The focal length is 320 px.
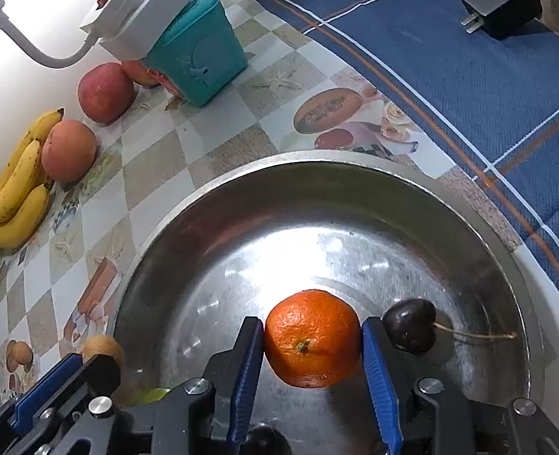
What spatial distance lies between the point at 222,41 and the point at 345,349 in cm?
26.2

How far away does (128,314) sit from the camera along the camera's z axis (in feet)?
0.605

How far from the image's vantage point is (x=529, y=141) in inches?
6.16

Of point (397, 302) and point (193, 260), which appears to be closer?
point (397, 302)

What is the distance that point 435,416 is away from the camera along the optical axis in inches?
2.35

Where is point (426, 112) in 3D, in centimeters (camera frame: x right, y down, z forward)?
(9.8, -8.0, 19.3)

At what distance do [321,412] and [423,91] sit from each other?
0.715 ft

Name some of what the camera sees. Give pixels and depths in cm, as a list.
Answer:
- orange [312, 338]: 10.7 cm
- steel bowl [451, 253]: 13.8 cm

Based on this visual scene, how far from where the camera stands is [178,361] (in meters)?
0.187

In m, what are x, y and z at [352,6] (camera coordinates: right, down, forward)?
(0.071, -0.236, 0.278)

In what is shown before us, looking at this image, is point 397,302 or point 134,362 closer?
point 397,302

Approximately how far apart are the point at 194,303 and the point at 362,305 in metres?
0.106

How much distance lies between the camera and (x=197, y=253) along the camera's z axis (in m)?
0.201

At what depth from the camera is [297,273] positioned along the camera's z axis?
182 mm

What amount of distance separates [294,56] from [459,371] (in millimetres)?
276

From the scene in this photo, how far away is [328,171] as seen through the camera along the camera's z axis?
0.167 meters

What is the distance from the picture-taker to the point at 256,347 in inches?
4.06

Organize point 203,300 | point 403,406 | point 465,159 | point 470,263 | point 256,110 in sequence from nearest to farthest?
point 403,406 < point 470,263 < point 465,159 < point 203,300 < point 256,110
